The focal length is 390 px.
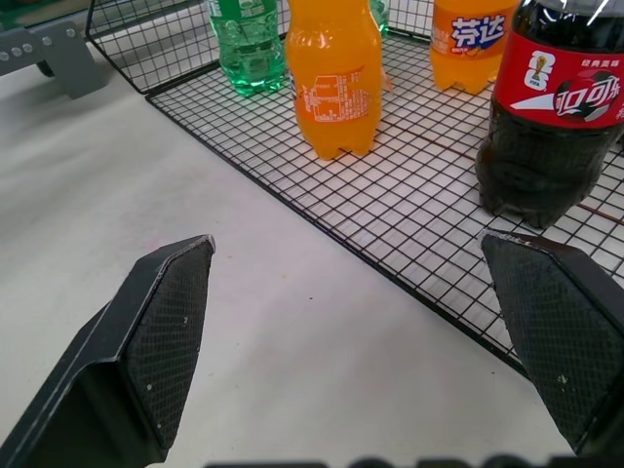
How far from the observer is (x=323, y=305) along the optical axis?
0.685 ft

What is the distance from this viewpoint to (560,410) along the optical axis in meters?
0.072

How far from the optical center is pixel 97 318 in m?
0.066

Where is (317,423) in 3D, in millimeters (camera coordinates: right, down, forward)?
(5, 85, 169)

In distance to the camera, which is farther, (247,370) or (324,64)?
(324,64)

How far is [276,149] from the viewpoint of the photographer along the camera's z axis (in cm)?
32.1

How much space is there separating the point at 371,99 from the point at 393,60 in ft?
0.545

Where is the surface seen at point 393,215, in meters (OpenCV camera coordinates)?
(0.056, -0.011, 0.248)

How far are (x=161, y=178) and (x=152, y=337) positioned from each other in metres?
0.268

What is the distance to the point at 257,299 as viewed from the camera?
216mm

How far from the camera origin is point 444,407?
0.166 meters

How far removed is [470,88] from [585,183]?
159mm

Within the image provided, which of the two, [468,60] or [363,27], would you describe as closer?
[363,27]

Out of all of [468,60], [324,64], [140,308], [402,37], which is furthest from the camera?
[402,37]

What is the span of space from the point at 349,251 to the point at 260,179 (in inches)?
3.82

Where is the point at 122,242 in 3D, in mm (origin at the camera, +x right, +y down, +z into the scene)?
(-128, 7, 265)

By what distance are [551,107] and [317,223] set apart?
13.8 centimetres

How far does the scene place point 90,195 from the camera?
1.003 feet

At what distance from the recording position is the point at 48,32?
37.4cm

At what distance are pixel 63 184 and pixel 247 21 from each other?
0.208 metres

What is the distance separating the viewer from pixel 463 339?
0.605 ft

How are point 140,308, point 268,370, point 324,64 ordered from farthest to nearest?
1. point 324,64
2. point 268,370
3. point 140,308

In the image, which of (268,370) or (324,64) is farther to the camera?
(324,64)
